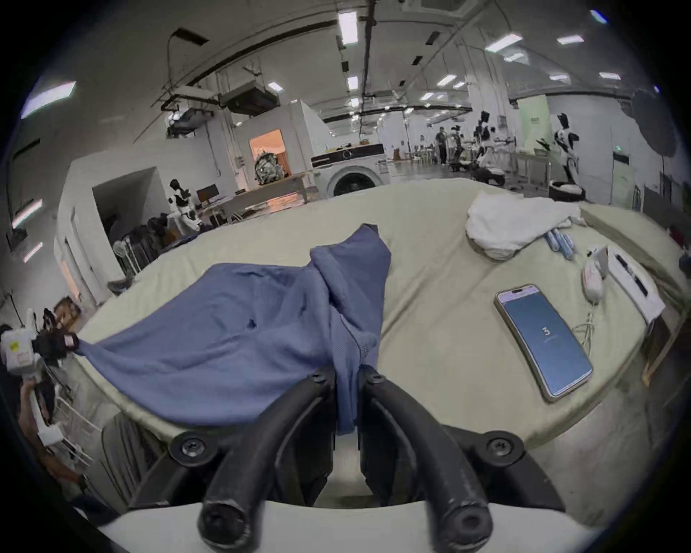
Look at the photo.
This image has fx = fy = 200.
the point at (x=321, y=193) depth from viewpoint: 1.576 m
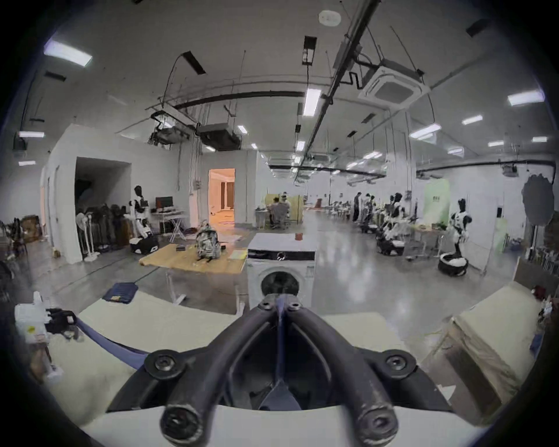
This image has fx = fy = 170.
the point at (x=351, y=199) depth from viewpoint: 7.774 m
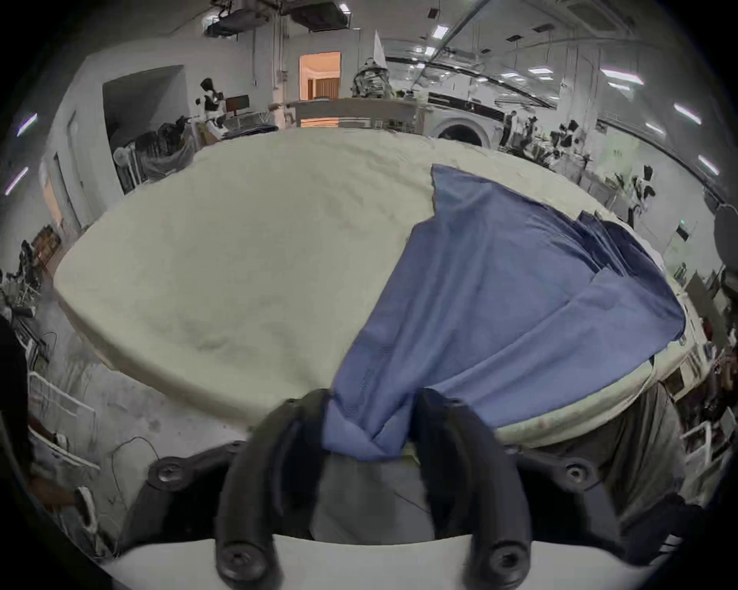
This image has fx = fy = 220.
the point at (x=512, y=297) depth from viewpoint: 0.170 m
